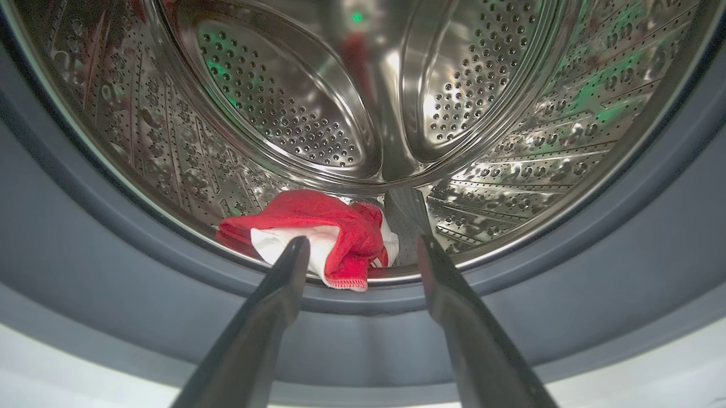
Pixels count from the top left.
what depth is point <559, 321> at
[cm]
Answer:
13.5
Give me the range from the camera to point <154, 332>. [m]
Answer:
0.139
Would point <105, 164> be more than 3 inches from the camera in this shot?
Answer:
Yes
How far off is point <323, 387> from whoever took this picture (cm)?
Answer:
15.5
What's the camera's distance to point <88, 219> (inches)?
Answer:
5.5
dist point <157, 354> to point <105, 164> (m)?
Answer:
0.116
